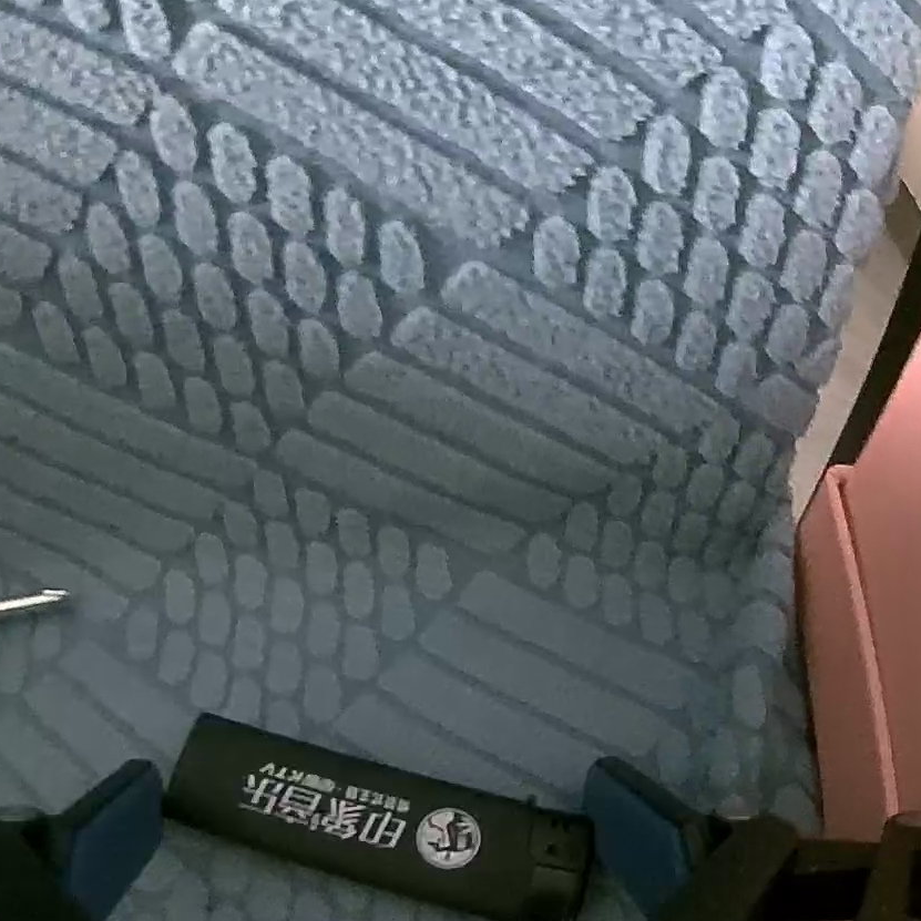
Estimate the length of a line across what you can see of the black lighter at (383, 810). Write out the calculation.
Real size ~ 1.8 cm
Edges: (364, 883), (395, 769)
Size in the image = sqrt((395 - 364)**2 + (883 - 769)**2) = 118 px
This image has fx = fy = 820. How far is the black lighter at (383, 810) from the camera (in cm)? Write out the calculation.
Depth = focal length * real size / size in the image = 820 * 1.8 / 118 = 12.5 cm
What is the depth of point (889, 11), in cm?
7.9
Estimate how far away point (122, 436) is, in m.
0.158
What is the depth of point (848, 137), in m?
0.096
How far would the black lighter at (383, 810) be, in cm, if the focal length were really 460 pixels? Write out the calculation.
Depth = focal length * real size / size in the image = 460 * 1.8 / 118 = 7.0 cm
